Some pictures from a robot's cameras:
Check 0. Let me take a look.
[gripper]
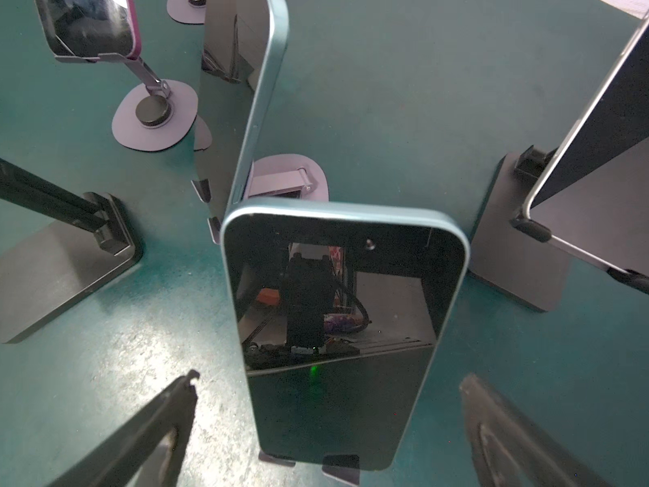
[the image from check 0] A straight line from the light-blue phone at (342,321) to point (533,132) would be 27.5cm long.
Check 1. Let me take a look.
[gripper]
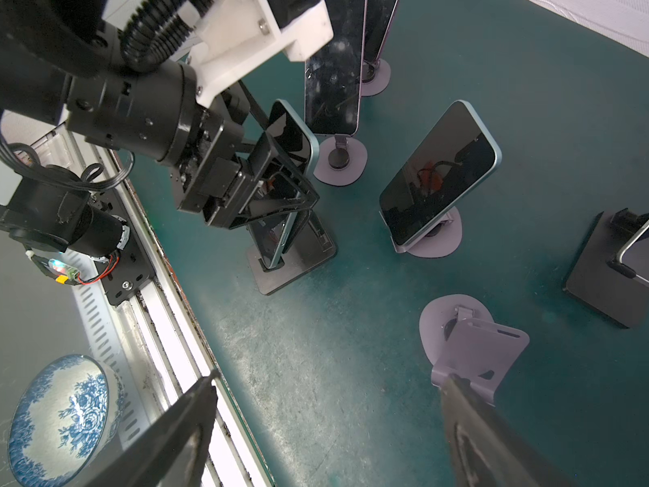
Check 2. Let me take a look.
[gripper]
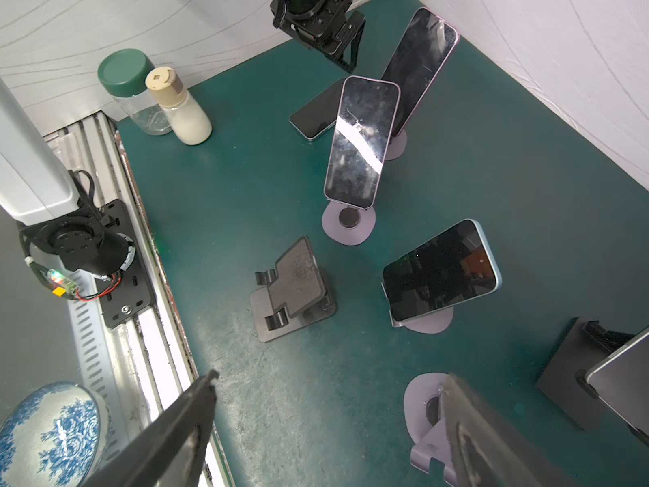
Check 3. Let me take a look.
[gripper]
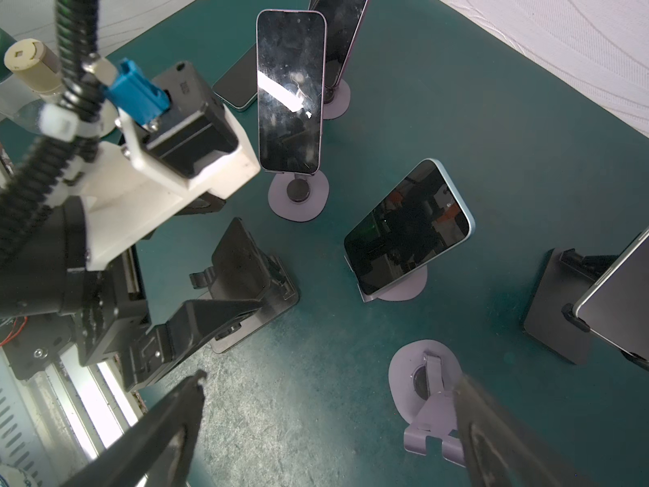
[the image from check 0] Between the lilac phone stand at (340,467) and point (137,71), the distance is 32.9cm.
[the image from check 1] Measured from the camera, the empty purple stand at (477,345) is 24.2cm away.
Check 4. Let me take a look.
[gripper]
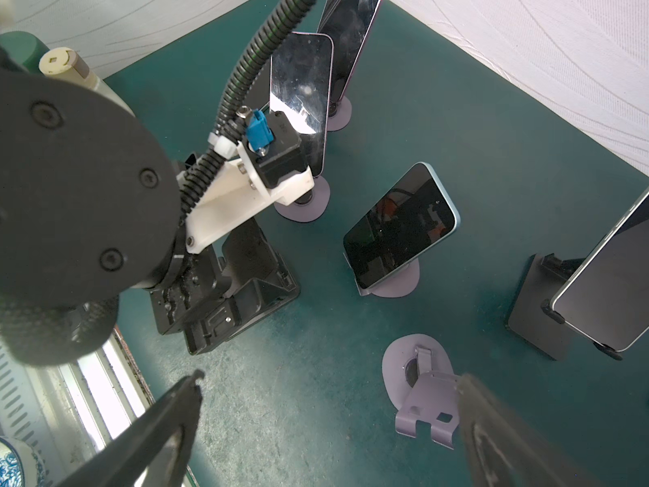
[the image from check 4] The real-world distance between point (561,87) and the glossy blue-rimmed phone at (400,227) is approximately 42.9cm.
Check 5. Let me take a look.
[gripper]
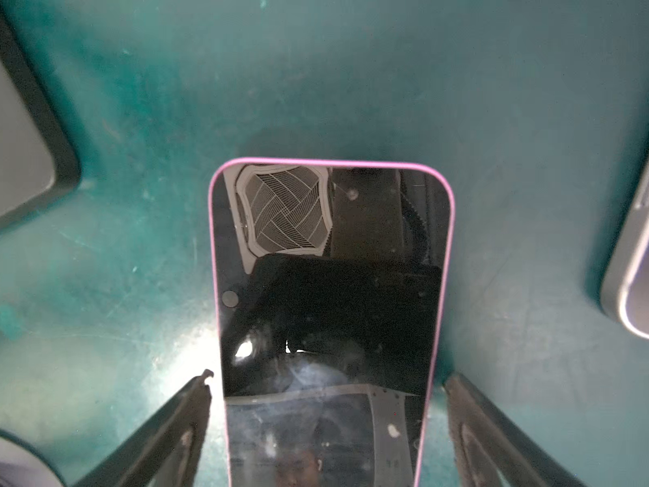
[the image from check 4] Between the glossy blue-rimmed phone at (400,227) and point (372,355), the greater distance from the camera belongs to point (372,355).
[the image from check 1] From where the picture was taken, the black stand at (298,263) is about 36.8cm away.
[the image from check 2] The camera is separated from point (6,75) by 45.2cm.
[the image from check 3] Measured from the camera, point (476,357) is 31.4cm away.
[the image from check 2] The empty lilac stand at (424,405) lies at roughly 34.4cm from the camera.
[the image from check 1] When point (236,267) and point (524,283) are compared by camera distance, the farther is point (236,267).
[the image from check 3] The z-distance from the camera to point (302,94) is 28.3cm.
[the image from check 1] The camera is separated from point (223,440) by 32.2cm.
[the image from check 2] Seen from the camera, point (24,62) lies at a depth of 45.2cm.
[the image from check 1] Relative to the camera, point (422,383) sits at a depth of 30.3cm.
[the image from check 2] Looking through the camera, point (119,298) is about 41.2cm away.
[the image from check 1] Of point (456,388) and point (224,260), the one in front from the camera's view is point (456,388).
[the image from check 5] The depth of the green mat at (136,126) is 9.1cm.
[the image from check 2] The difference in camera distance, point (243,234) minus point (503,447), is 38.2cm.
